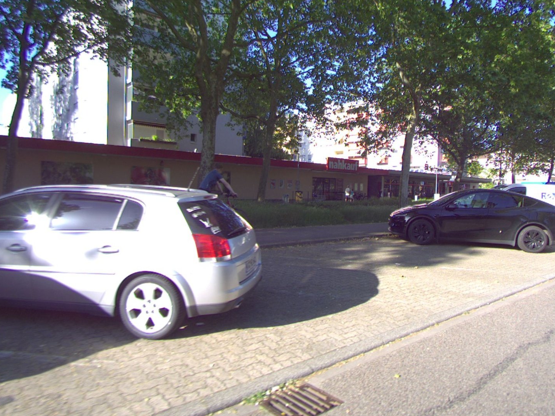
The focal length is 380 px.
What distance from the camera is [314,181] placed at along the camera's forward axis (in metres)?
49.5

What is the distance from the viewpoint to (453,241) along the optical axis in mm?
10935

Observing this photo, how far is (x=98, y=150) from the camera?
2546 cm

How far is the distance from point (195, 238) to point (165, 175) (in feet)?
91.3

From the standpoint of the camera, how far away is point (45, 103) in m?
49.9

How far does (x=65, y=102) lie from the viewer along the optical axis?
40603 millimetres

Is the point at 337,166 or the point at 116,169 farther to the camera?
the point at 337,166

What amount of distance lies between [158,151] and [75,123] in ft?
51.3

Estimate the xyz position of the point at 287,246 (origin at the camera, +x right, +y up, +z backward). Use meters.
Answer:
(0.25, -0.88, -9.26)

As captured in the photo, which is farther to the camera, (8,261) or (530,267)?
(530,267)

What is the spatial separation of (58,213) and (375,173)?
47.6m

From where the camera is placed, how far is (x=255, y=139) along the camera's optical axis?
4430 centimetres

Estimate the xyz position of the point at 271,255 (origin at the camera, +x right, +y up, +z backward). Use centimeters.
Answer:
(-11, -96, -808)

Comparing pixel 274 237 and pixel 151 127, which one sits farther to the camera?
pixel 151 127

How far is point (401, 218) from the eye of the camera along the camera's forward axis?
1096 centimetres

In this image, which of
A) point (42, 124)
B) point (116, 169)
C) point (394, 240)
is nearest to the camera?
point (394, 240)

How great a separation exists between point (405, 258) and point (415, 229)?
2.69m

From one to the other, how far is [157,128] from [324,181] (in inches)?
795

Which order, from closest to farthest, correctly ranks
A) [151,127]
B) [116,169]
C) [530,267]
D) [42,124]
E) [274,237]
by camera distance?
[530,267]
[274,237]
[116,169]
[151,127]
[42,124]

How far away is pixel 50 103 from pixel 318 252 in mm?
49014

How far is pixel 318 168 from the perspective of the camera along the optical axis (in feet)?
127

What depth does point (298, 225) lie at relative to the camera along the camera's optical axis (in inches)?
509

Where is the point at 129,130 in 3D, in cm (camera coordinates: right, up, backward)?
(-1157, 591, -3087)
